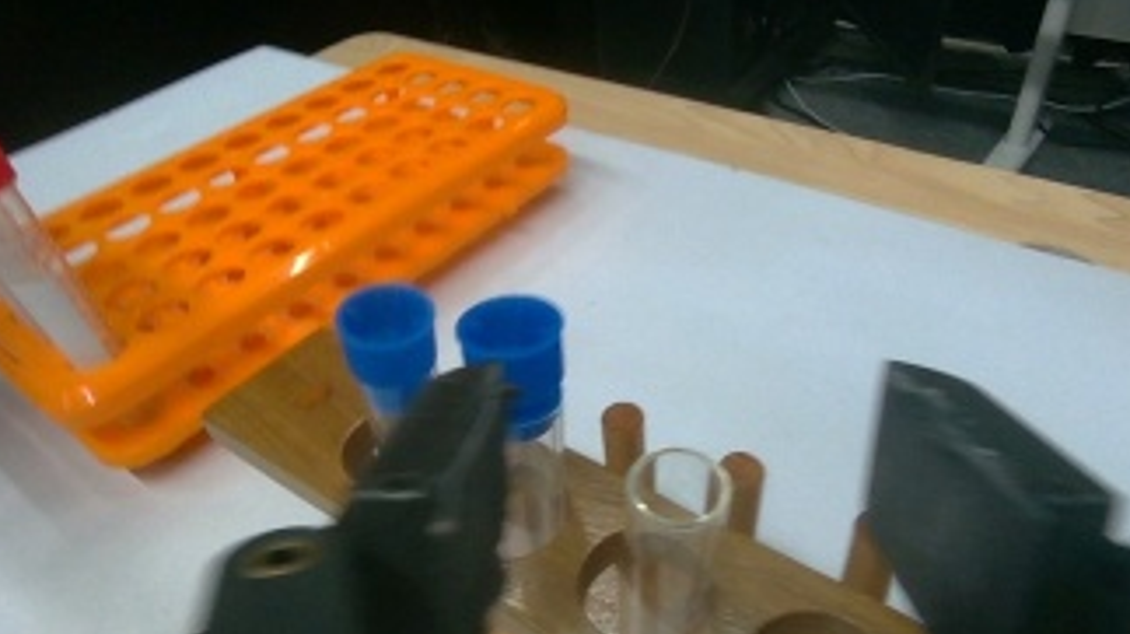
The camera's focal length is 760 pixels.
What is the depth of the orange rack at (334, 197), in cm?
29.0
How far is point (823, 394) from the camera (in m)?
0.27
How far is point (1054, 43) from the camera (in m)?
1.38
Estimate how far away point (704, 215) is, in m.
0.36
